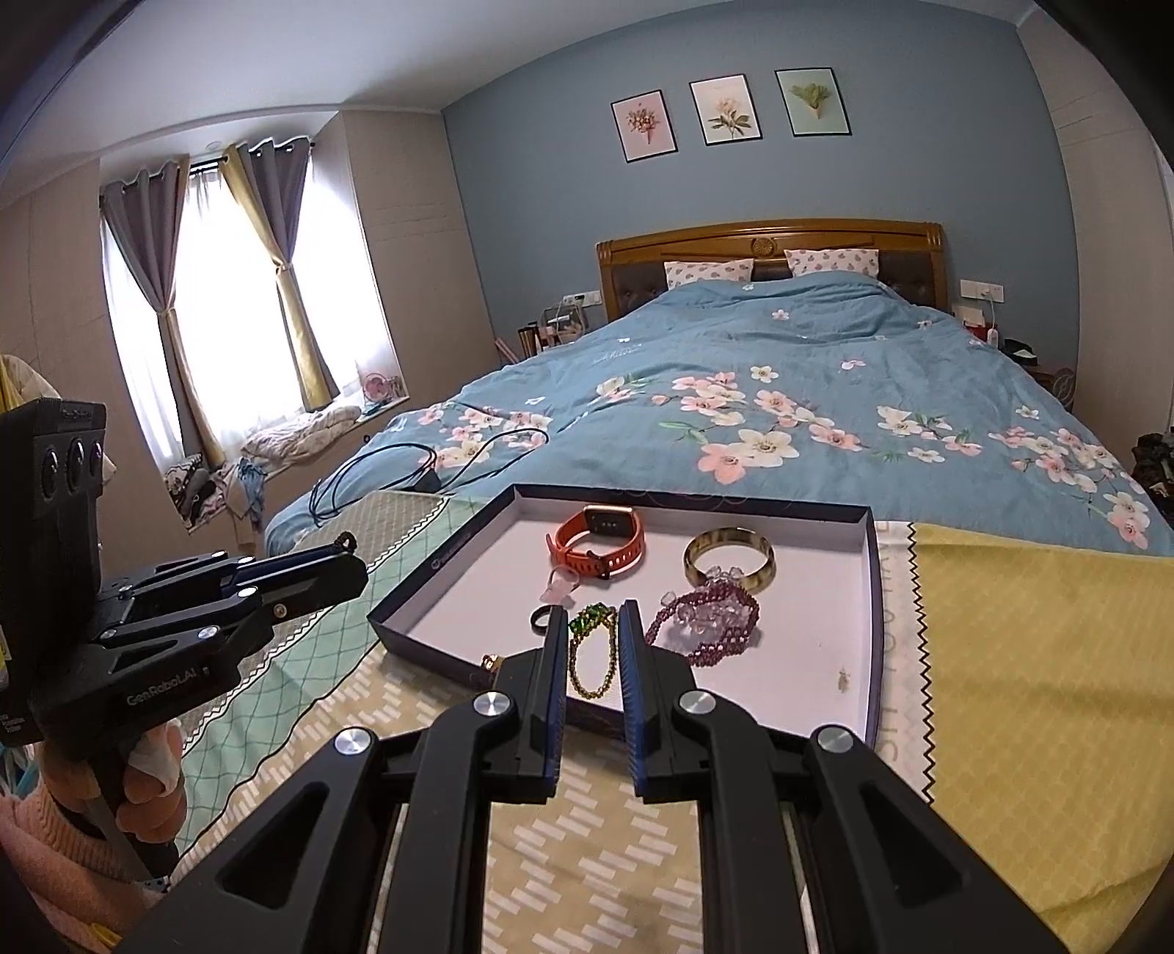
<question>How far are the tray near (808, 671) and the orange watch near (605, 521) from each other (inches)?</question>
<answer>roughly 7.4 inches</answer>
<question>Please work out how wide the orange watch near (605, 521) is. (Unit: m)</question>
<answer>roughly 0.069 meters</answer>
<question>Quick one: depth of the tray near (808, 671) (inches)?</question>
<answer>roughly 8.1 inches</answer>
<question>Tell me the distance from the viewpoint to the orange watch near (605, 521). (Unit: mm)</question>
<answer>roughly 344 millimeters</answer>
